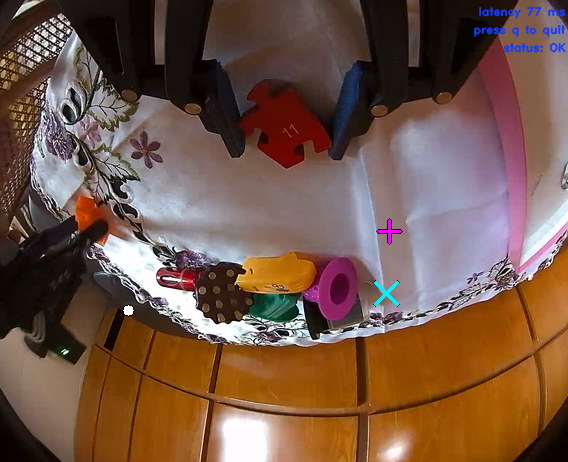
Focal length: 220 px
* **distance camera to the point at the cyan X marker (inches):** 9.0
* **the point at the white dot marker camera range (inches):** 18.4
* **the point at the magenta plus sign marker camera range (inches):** 6.2
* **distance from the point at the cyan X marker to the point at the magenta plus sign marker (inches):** 4.2
